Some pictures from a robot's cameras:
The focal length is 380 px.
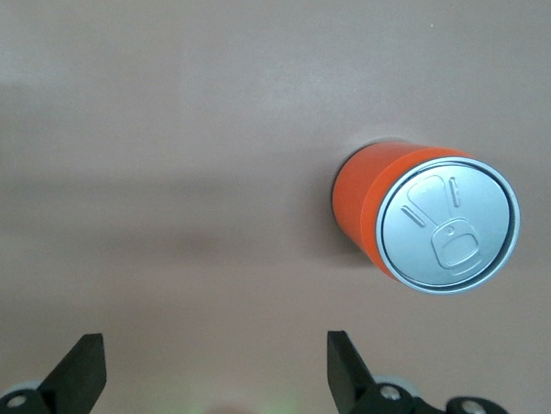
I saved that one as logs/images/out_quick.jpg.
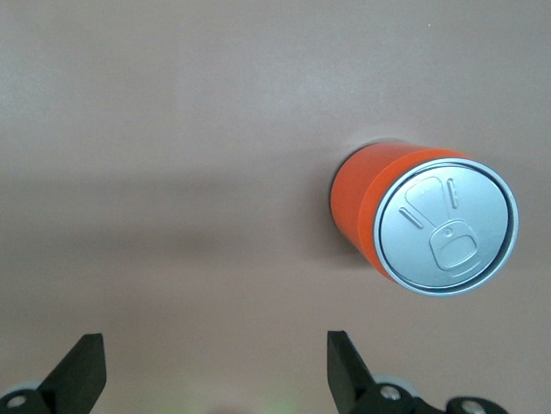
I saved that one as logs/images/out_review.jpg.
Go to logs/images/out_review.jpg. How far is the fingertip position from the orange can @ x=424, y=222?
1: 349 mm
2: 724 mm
1
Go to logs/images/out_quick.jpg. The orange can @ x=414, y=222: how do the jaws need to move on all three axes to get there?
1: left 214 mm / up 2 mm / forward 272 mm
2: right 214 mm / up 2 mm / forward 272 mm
2
